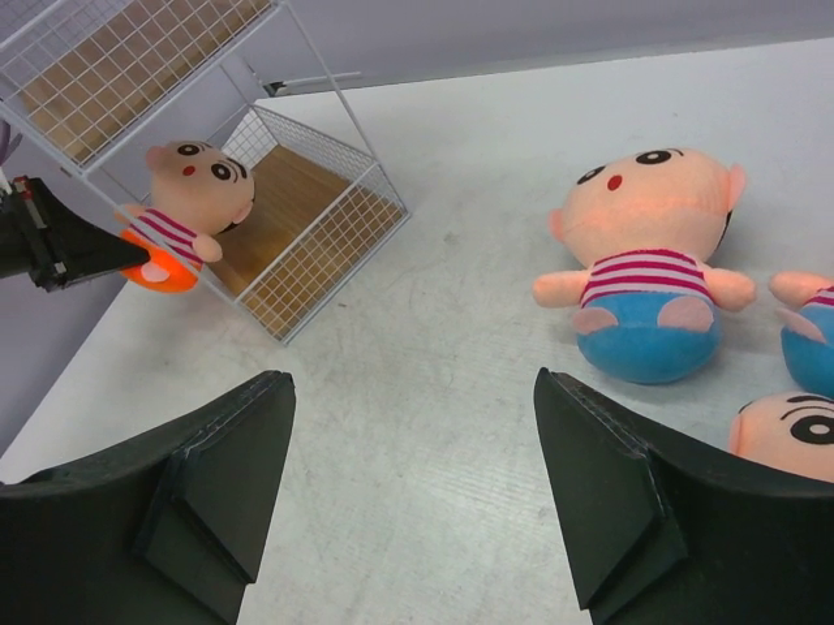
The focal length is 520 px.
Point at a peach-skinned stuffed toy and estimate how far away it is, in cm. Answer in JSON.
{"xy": [644, 220], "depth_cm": 33.4}
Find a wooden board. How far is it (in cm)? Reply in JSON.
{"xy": [128, 64], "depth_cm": 33.7}
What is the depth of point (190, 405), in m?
0.538
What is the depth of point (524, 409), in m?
0.389
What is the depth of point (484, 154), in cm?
56.1
